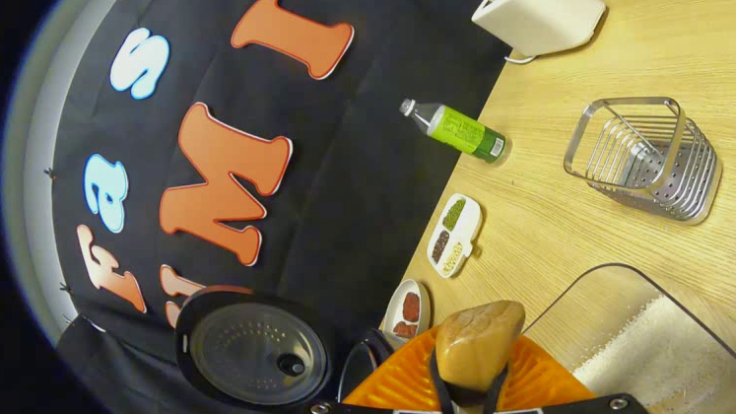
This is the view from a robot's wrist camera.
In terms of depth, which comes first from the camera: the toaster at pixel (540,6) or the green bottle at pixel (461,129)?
The toaster.
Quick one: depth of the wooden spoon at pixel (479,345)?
9.4 cm.
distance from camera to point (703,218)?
13.9 cm.
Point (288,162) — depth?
71.9 cm.
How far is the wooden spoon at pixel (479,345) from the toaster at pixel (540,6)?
46.6 cm.
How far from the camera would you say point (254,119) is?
68.0 cm.
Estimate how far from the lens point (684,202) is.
13.9 cm.
